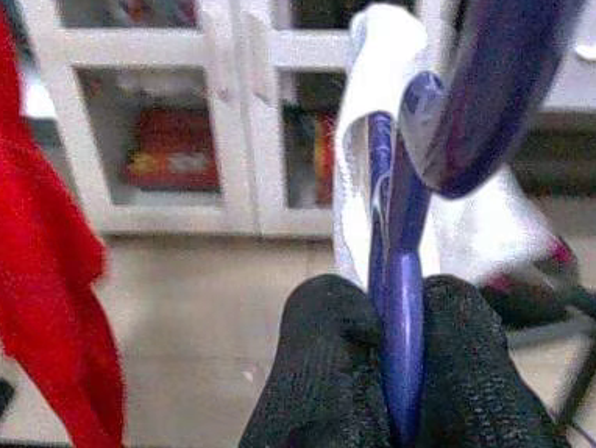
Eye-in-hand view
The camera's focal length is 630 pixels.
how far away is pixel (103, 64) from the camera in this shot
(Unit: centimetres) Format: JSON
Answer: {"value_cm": 104.8}
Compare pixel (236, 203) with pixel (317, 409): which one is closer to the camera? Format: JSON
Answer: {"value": "pixel (317, 409)"}
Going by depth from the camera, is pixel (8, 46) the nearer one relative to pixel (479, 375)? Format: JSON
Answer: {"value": false}
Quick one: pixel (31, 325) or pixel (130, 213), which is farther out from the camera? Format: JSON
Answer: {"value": "pixel (130, 213)"}
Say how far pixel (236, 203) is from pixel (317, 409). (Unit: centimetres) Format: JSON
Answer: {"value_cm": 114.4}
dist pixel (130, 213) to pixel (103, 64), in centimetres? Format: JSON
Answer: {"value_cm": 29.9}
